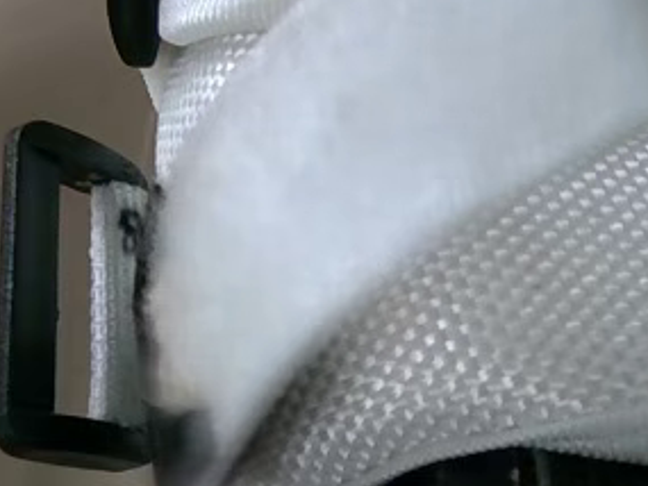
Query: What's the camera's distance to the surface at [419, 446]?
a: 0.065m
b: 0.102m
c: 0.160m
Result: a
Query: What's the camera's distance to the webbing at pixel [633, 291]?
a: 0.066m
b: 0.045m
Result: a
Query: What's the camera's distance to the surface at [367, 341]?
a: 0.034m
b: 0.070m
c: 0.017m
Result: b
Query: What's the camera's distance to the surface at [451, 303]?
a: 0.136m
b: 0.270m
c: 0.538m
d: 0.068m
Result: d
Query: What's the camera's distance to the surface at [417, 396]?
a: 0.184m
b: 0.110m
c: 0.039m
d: 0.066m
Result: d
